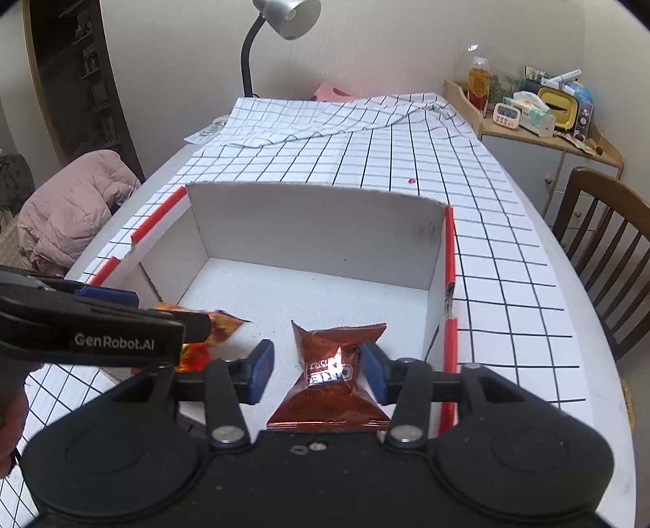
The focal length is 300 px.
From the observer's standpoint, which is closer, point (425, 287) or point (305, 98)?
point (425, 287)

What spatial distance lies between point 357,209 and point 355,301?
0.10 meters

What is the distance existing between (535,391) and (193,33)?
128.2 centimetres

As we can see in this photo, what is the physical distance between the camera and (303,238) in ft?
1.04

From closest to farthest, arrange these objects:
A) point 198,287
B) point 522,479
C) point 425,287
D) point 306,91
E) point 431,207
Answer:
point 522,479 → point 431,207 → point 425,287 → point 198,287 → point 306,91

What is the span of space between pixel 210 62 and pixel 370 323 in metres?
1.07

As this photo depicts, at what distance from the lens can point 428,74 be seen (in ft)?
2.65

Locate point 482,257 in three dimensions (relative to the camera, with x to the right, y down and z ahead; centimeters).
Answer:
(20.6, -2.4, 34.6)

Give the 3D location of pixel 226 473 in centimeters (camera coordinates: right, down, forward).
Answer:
(-1.7, 3.6, 4.5)

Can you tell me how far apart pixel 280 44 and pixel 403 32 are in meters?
0.41

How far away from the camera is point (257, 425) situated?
0.744 feet

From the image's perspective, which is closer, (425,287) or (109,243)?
(425,287)

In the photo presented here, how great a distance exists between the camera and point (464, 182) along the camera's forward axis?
1.577 ft

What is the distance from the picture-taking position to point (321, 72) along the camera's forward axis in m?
0.86

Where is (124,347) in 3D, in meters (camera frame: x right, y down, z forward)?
(-0.076, 0.028, 0.098)

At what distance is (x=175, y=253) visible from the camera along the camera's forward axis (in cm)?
31.1

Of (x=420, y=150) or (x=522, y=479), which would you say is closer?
(x=522, y=479)

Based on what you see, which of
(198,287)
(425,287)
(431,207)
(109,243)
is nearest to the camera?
(431,207)

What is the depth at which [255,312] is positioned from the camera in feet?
1.03

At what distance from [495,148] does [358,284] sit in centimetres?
63.4

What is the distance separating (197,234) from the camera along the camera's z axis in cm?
34.6

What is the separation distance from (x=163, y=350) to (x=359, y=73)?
1.05 m

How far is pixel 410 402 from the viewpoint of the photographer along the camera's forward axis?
0.231ft
